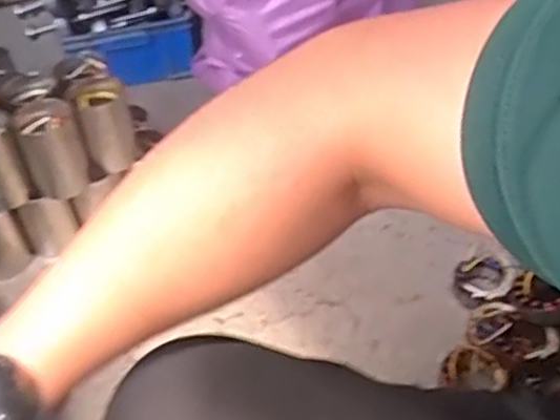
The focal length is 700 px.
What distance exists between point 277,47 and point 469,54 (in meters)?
1.05

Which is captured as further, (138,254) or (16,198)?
(16,198)

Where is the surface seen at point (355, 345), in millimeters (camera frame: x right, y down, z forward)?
(108, 194, 1010)

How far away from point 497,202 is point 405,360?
30.16 inches

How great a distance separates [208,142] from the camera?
0.33 m

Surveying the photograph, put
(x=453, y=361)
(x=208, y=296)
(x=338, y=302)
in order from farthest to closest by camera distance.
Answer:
(x=338, y=302) > (x=453, y=361) > (x=208, y=296)

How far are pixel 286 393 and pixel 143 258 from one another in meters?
0.13

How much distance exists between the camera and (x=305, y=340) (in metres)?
1.02

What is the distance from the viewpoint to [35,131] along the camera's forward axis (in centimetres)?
103.8

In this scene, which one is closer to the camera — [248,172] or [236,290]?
[248,172]

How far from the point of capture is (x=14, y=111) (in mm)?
1071

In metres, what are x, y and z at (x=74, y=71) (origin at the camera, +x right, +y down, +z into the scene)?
(-0.348, -0.233, 1.173)

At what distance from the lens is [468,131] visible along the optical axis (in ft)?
0.84

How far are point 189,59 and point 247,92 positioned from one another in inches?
48.57

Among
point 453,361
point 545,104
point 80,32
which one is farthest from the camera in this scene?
point 80,32

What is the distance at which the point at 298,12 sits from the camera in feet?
4.11

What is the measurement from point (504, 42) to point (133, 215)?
0.18 meters

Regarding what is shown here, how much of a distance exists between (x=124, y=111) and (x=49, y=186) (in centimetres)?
16.9

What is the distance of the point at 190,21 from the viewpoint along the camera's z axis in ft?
4.82

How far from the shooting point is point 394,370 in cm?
98.0

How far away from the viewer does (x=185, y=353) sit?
39.1 centimetres

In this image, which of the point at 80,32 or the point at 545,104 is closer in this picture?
the point at 545,104

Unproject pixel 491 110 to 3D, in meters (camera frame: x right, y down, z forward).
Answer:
(0.073, -0.034, 0.248)
